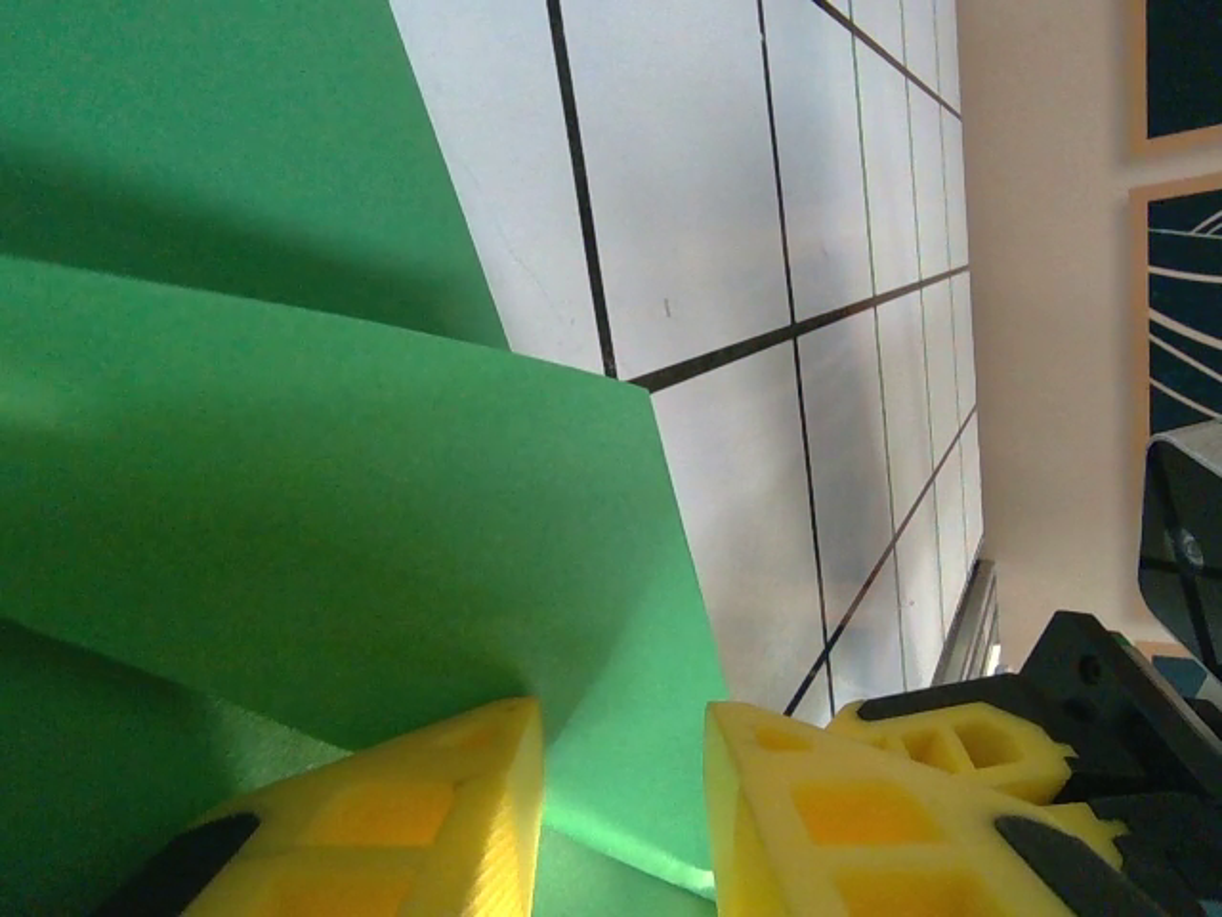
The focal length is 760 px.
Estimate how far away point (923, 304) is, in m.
0.39
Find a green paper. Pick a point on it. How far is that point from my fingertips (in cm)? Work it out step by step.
Where the fingertips would meet: at (618, 738), depth: about 9.4 cm
Green paper: at (358, 530), depth: about 7.3 cm
Forward = object depth - fingertip depth = 7.3 - 9.4 = -2.1 cm
Right of the fingertips: about -2.5 cm
Down from the fingertips: about -2.8 cm
Straight-line distance = sqrt(forward^2 + right^2 + down^2) = sqrt((-2.1)^2 + (-2.5)^2 + (-2.8)^2) = 4.3 cm
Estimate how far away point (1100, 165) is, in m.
0.53
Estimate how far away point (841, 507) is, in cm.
25.4
